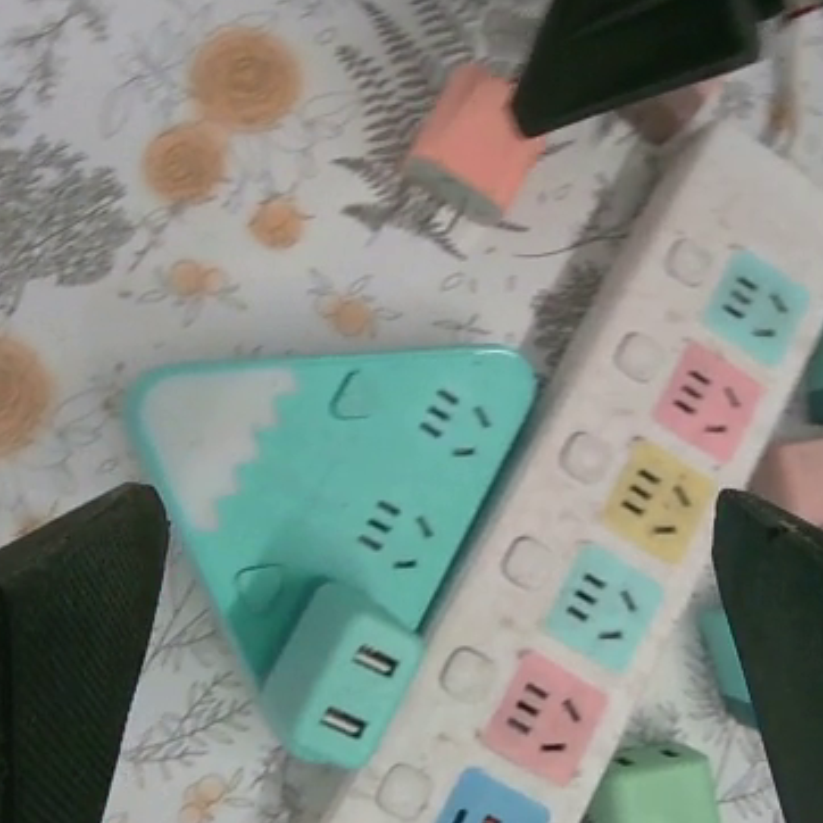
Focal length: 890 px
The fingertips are eighteen centimetres off the table.
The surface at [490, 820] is three centimetres above the table.
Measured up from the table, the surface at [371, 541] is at four centimetres.
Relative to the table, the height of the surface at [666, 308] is three centimetres.
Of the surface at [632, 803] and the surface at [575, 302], the surface at [632, 803] is higher.
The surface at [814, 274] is three centimetres above the table.
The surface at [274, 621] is four centimetres above the table.
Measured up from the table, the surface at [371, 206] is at zero centimetres.
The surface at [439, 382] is four centimetres above the table.
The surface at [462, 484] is three centimetres above the table.
